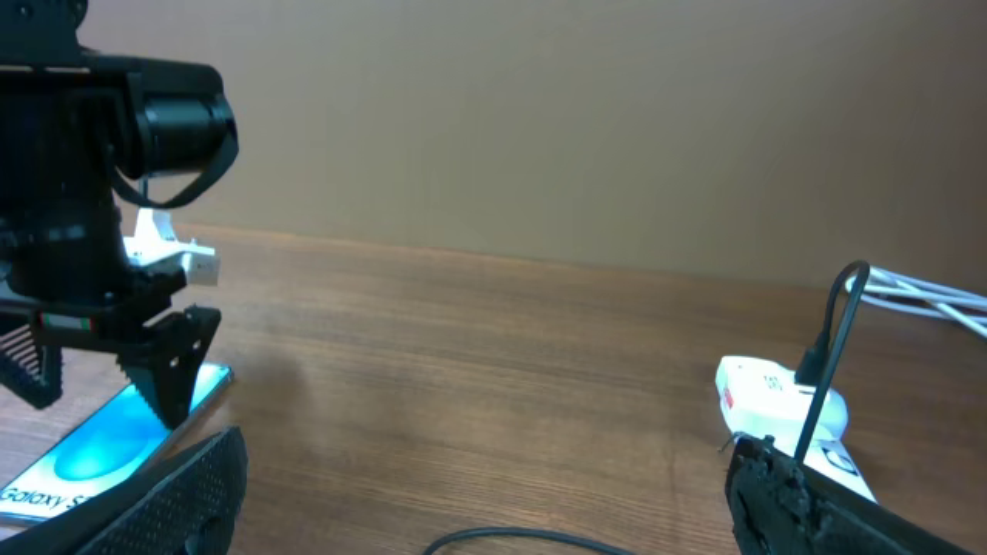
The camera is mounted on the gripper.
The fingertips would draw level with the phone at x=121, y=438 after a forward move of 17.9 centimeters.
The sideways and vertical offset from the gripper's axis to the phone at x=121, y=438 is 24.4 centimeters left and 16.2 centimeters down.
